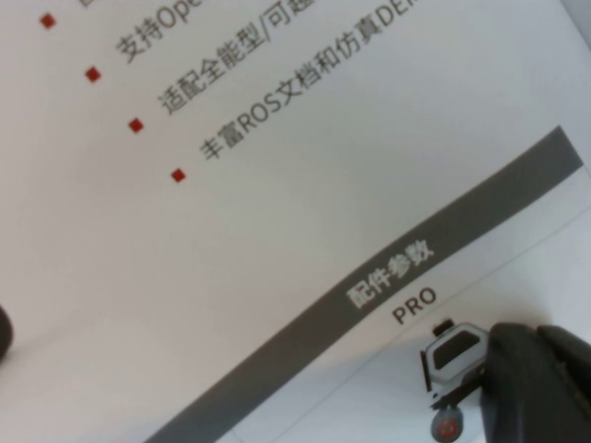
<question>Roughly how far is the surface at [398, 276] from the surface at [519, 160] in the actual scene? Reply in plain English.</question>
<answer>About 3.3 cm, straight-line.</answer>
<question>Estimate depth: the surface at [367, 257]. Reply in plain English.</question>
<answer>I'd say 12.1 cm.</answer>
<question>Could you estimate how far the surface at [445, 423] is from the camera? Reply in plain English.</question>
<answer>Estimated at 12.2 cm.</answer>
